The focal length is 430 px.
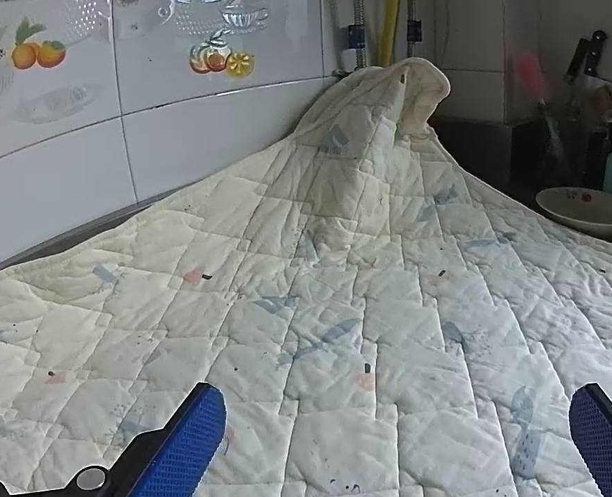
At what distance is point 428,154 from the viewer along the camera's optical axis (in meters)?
0.647

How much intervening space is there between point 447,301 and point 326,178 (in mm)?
237

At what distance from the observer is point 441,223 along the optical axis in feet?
1.909

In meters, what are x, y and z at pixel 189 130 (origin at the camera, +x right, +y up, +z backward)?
(-0.154, 0.149, -0.523)

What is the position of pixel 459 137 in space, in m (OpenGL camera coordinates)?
(0.310, 0.235, -0.833)

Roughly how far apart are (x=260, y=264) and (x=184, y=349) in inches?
6.37

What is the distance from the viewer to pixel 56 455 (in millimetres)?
288

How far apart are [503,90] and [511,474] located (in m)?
0.733

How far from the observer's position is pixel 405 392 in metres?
0.321

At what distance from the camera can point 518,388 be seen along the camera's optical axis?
29.9 cm

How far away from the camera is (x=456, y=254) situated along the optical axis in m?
0.518

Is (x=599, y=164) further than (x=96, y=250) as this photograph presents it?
Yes

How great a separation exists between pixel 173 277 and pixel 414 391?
12.49 inches

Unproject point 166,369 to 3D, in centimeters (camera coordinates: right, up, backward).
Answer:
(-13.6, -11.2, -38.4)

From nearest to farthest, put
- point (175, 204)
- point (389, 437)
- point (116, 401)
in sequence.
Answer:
point (389, 437) → point (116, 401) → point (175, 204)

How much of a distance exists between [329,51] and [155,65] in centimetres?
29.4

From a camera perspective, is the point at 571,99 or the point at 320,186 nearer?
the point at 320,186

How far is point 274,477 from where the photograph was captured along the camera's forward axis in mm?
264

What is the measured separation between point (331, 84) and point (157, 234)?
14.55 inches

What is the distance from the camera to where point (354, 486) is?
249 mm

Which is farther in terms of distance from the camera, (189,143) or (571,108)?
(571,108)

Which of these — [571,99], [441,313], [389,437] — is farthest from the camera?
[571,99]

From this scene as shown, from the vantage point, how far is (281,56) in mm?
584
